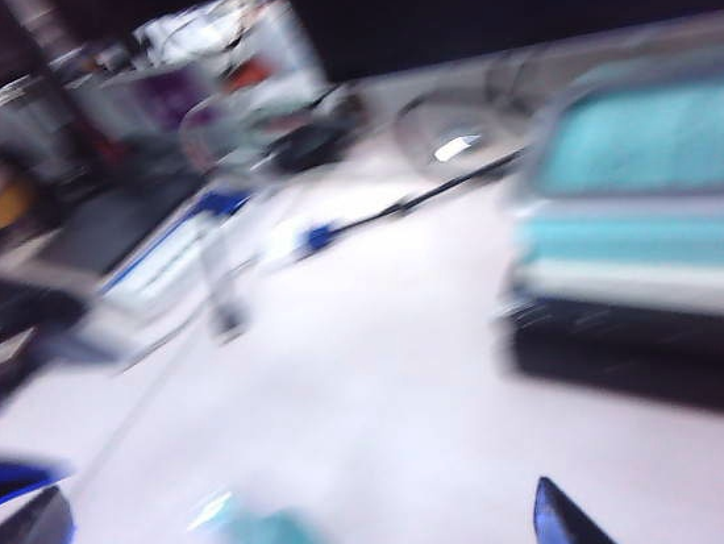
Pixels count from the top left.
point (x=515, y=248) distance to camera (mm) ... 492
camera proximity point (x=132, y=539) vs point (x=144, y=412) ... point (x=132, y=539)
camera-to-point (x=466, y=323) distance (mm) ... 454
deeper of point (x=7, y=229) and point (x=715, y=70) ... point (x=7, y=229)
